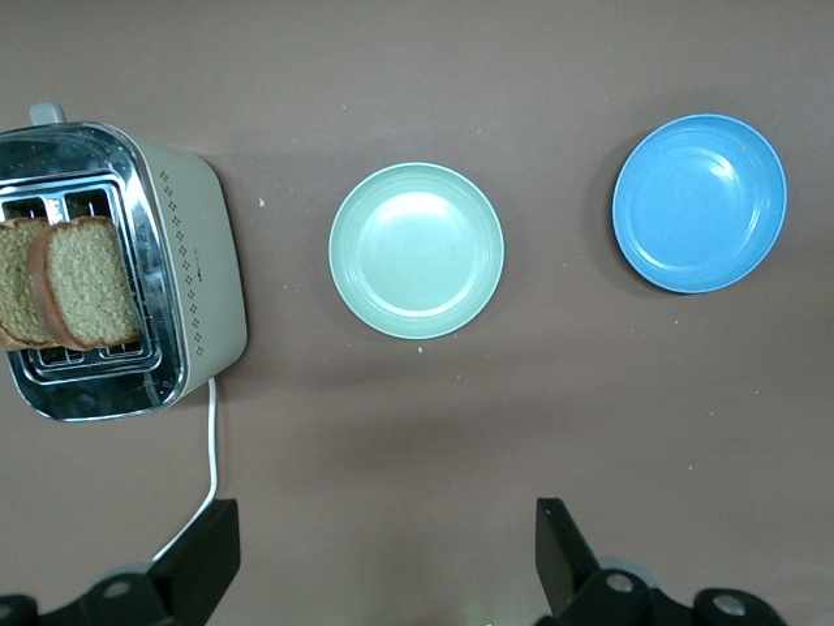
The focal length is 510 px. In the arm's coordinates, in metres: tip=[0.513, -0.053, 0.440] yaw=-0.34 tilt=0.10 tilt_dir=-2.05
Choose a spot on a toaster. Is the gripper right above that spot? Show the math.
Toaster: at (196, 260)
Spot straight below the gripper: (417, 301)
Gap right in the picture ≈ -0.205 m
Gap up in the picture ≈ 0.062 m
Picture right, in the arm's axes = (cos(yaw), sin(yaw)) = (cos(-0.34), sin(-0.34)) = (0.943, -0.333)
Picture up, in the arm's axes = (-sin(yaw), cos(yaw)) = (0.333, 0.943)
Move = gap right · picture right + gap up · picture up = -0.205 · (0.943, -0.333) + 0.062 · (0.333, 0.943) = (-0.173, 0.127) m
Target = tip + move = (0.513, -0.053) + (-0.173, 0.127) = (0.340, 0.074) m
Length of the move = √((-0.173)² + 0.127²) = 0.215 m
Lined up (within 0.02 m)? 0.215 ≥ 0.02, so no
